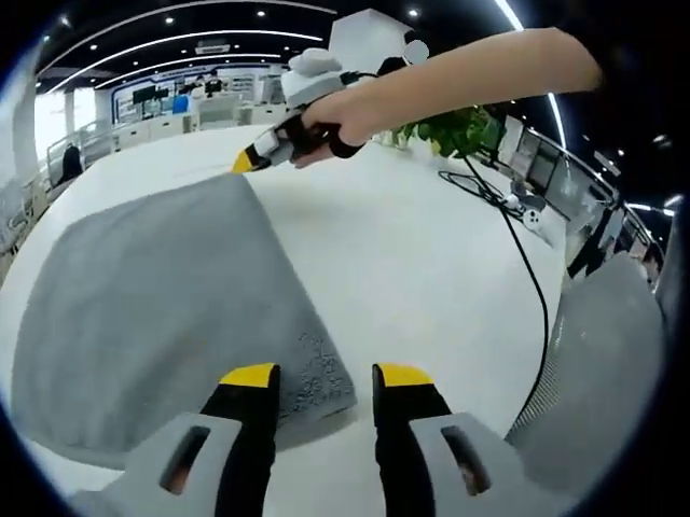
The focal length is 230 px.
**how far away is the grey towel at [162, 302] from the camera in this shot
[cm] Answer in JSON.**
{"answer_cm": 14.7}

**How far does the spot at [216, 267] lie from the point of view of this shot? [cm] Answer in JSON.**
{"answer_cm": 18.9}

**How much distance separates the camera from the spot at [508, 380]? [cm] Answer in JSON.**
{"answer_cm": 13.8}

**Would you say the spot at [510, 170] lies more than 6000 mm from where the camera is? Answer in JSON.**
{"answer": false}

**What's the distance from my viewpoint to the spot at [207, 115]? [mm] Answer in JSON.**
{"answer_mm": 1856}

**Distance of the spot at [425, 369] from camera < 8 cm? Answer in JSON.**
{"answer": false}

